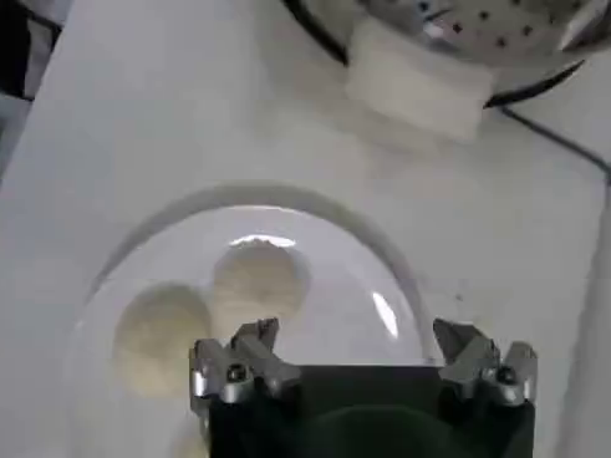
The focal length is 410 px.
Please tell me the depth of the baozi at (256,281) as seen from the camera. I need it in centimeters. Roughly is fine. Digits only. 40
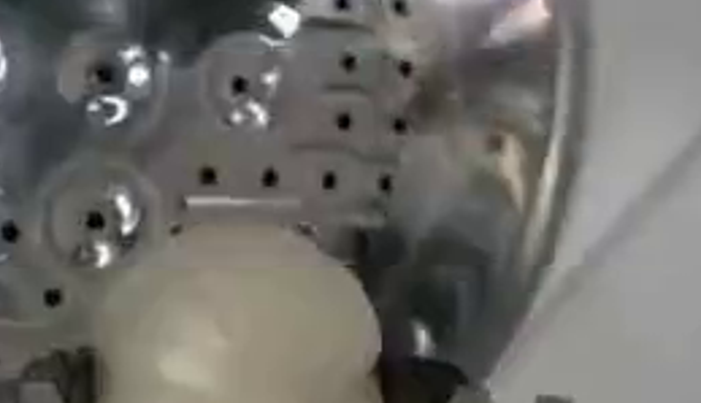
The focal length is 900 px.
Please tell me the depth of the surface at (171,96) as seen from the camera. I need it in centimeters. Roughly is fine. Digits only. 31
